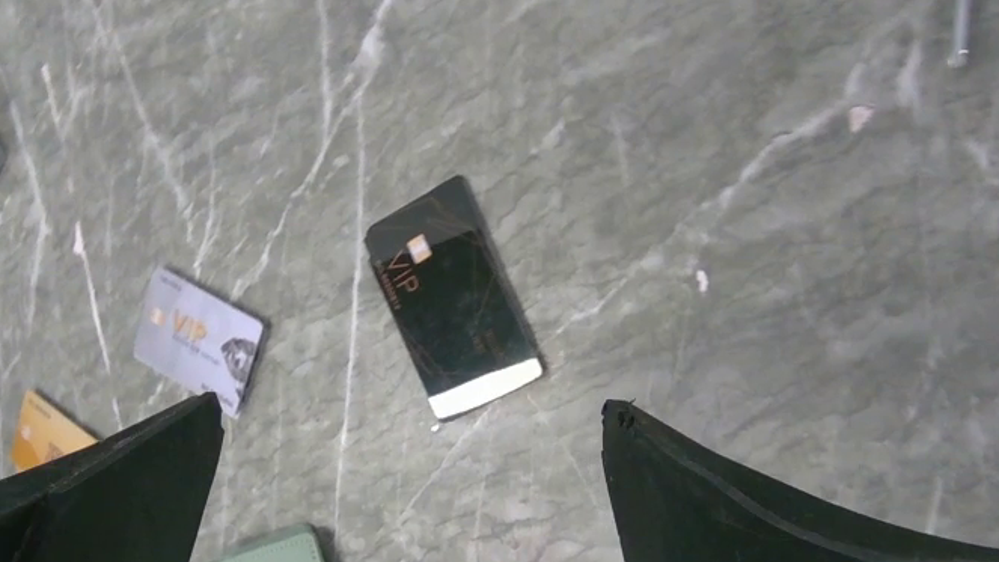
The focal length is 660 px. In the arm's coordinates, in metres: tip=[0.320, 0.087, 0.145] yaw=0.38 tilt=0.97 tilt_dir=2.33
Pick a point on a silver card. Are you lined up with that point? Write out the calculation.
Silver card: pixel (198, 336)
Where the gripper would land if lowered vertically: (577, 375)
Error right in the image ≈ -0.209 m
Error up in the image ≈ 0.014 m
Image right, in the arm's axes = (cos(yaw), sin(yaw)) = (cos(0.38), sin(0.38)) = (0.929, 0.371)
Image up, in the arm's axes = (-sin(yaw), cos(yaw)) = (-0.371, 0.929)
Move = error right * image right + error up * image up = -0.209 * (0.929, 0.371) + 0.014 * (-0.371, 0.929) = (-0.199, -0.065) m
Goal = tip + move = (0.320, 0.087) + (-0.199, -0.065) = (0.121, 0.022) m
Distance to move = sqrt((-0.199)^2 + (-0.065)^2) = 0.209 m
Lined up (within 0.02 m)? 0.209 >= 0.02, so no
